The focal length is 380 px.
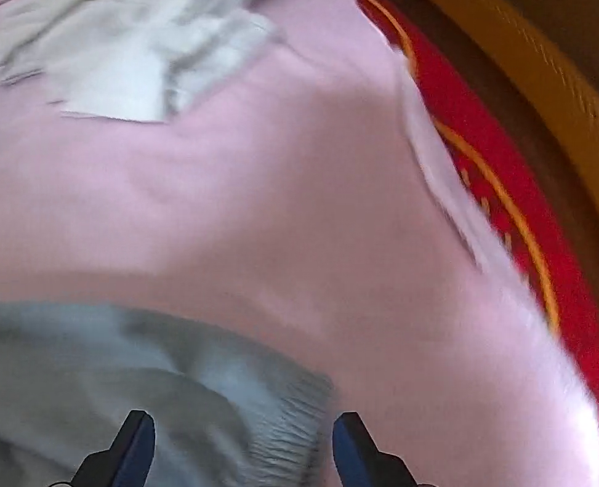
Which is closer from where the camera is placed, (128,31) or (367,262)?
(367,262)

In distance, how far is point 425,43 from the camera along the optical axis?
289mm

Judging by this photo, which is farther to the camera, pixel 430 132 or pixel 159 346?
pixel 430 132

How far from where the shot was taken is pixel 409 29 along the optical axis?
30.0cm

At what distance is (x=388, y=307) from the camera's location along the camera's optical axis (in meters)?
0.172

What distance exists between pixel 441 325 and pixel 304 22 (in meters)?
0.267

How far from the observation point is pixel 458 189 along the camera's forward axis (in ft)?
0.647

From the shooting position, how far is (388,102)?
24.2 cm

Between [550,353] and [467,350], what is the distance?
0.054 metres

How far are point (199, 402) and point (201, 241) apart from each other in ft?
0.261

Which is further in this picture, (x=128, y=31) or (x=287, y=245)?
(x=128, y=31)

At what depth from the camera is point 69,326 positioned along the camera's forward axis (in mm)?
145

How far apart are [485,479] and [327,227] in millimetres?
145

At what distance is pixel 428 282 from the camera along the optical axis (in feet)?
0.590

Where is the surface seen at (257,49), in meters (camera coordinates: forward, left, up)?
(0.264, 0.026, 0.151)

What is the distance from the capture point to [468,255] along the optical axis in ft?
0.621

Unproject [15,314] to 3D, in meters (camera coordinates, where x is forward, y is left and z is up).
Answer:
(0.143, 0.135, -0.028)

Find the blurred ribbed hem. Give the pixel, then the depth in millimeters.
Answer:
(286, 452), 129 millimeters
